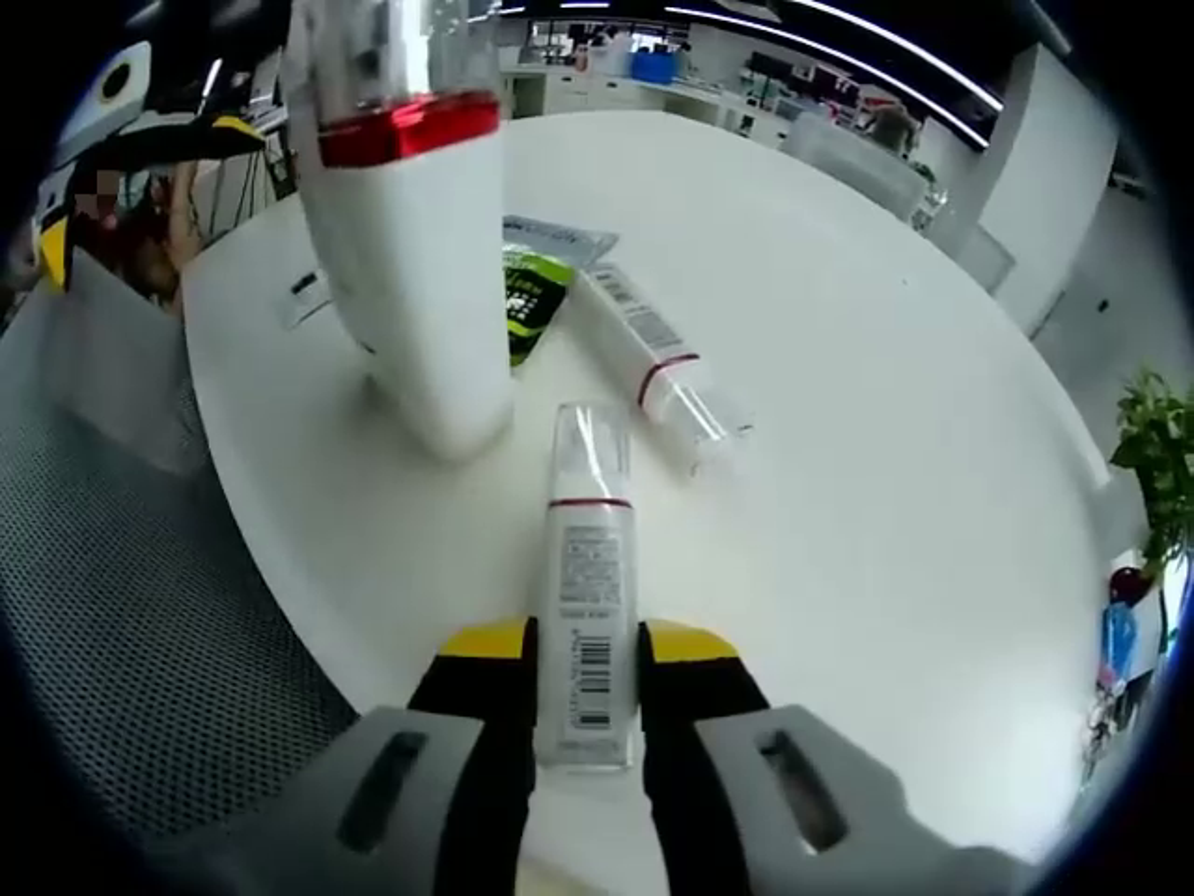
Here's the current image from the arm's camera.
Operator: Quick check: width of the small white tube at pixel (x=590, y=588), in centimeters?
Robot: Approximately 2.7 centimeters.
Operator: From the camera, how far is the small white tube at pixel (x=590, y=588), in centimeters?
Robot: Approximately 10.2 centimeters.
